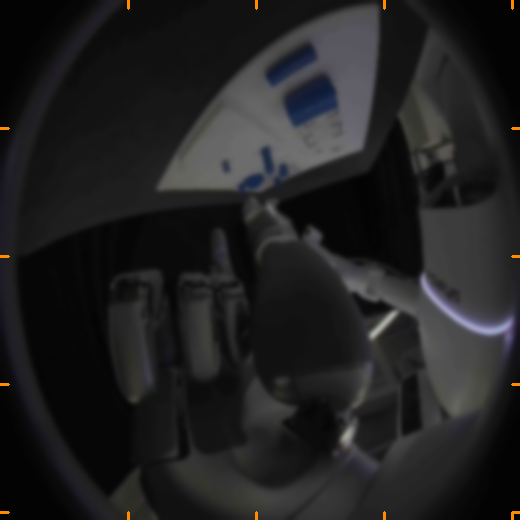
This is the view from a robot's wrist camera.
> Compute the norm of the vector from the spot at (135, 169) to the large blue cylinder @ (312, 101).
Straight line: 25.8cm.
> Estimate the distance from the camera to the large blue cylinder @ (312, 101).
Roughly 11.4cm from the viewpoint.
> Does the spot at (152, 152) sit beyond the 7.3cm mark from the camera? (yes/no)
yes
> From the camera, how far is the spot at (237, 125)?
It's roughly 15.0cm from the lens.
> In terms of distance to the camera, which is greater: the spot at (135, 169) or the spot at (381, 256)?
The spot at (381, 256) is farther.
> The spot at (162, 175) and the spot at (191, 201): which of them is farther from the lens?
The spot at (191, 201) is further away.
